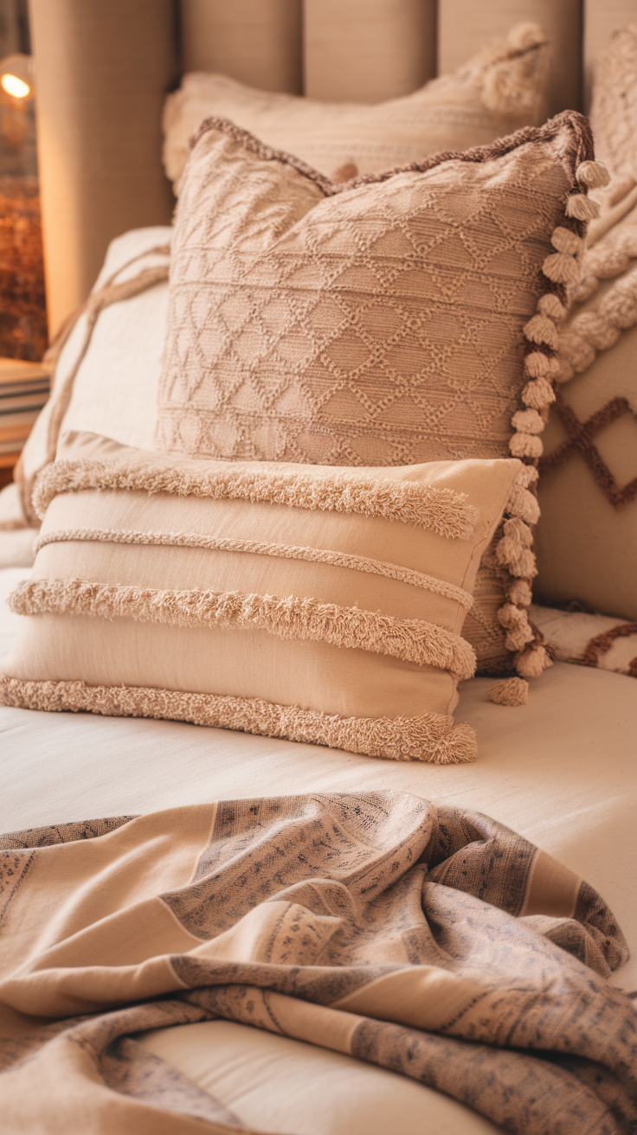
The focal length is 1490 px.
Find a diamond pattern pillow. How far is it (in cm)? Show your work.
Location: (381, 320)
Edges: (185, 189), (539, 429)
Size in pixels = sqrt((539 - 185)^2 + (429 - 189)^2) = 428 px
Actual size: about 49.0 cm
Distance = focal length * actual size / size in pixels = 1490 * 49.0 / 428 = 170.6 cm
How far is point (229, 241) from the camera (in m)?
1.778
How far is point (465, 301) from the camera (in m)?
1.676
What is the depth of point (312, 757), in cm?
154.6
